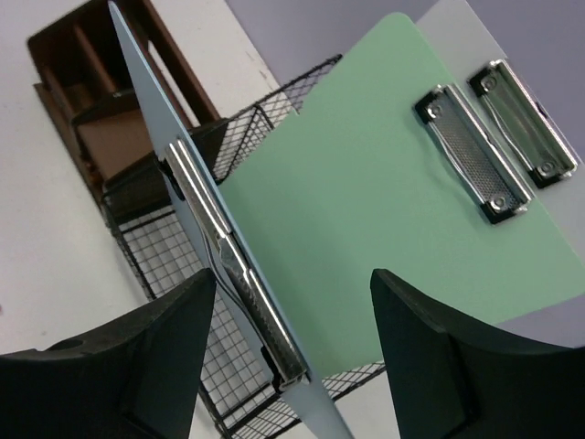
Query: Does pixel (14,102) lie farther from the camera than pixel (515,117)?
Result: Yes.
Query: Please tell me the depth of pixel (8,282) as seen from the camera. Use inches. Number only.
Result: 14.4
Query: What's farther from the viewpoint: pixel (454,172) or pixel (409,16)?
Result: pixel (409,16)
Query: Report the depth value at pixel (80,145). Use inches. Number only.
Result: 15.4
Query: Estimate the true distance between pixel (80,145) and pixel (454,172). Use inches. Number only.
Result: 14.9
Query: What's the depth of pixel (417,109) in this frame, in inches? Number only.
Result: 9.4
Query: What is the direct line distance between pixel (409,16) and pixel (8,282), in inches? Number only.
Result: 19.9
